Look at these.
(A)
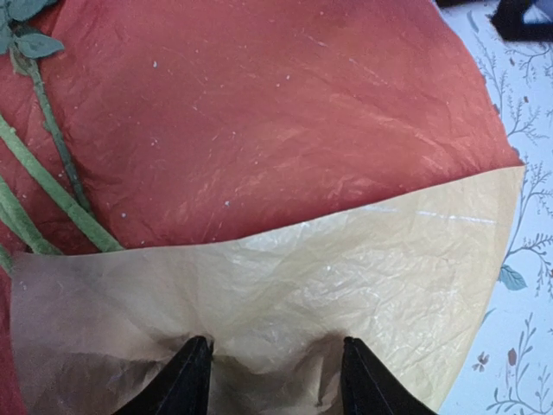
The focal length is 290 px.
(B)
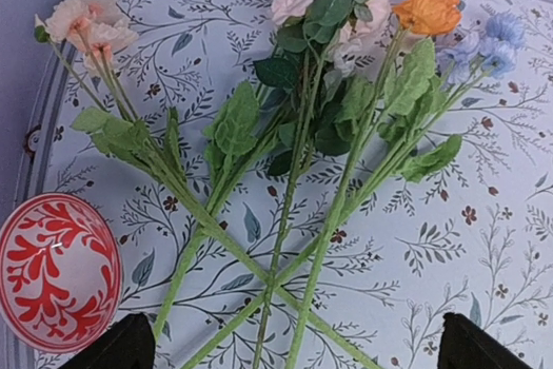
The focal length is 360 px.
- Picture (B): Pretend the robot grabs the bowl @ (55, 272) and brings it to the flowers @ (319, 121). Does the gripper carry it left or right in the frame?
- Right
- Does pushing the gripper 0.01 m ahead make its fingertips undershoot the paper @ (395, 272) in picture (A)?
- Yes
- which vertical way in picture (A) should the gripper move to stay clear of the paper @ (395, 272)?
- Down
